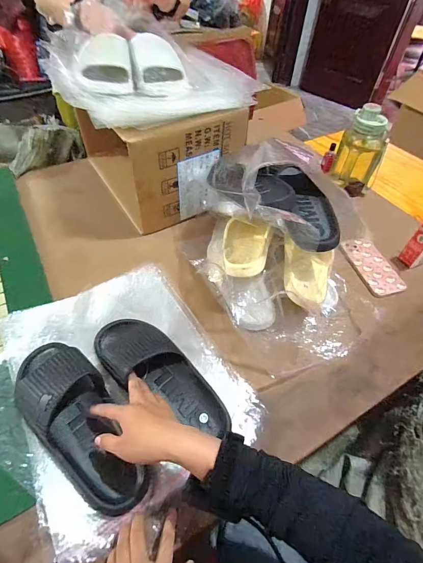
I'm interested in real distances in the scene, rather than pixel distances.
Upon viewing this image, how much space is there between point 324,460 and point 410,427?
0.230 m

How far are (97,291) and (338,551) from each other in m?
0.526

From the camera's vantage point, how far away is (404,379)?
21.38 inches

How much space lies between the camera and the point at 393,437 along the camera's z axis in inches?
22.78

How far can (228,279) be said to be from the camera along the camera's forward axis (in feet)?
1.913

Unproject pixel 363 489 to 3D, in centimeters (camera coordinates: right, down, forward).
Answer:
(30.8, 42.3, 61.3)

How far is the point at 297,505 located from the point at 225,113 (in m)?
0.643

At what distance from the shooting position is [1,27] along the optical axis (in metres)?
1.610

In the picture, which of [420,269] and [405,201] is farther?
[405,201]

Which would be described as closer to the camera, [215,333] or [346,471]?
[215,333]

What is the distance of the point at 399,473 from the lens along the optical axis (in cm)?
56.6

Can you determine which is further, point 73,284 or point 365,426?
point 365,426

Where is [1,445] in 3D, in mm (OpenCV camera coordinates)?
(-284, 222, 409)

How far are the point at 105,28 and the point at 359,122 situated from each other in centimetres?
58.7

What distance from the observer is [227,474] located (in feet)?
1.041

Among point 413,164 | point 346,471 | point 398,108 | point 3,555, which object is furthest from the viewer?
point 398,108

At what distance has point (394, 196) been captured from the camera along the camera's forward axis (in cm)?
86.4

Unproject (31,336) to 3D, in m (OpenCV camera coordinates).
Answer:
(-0.309, 0.095, 0.520)

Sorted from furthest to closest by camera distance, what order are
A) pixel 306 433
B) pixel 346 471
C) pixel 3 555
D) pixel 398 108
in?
pixel 398 108 → pixel 346 471 → pixel 306 433 → pixel 3 555

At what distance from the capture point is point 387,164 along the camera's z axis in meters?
1.001

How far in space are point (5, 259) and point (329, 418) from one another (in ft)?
2.297

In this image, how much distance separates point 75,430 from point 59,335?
17.2 cm

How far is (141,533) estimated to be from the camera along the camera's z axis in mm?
369
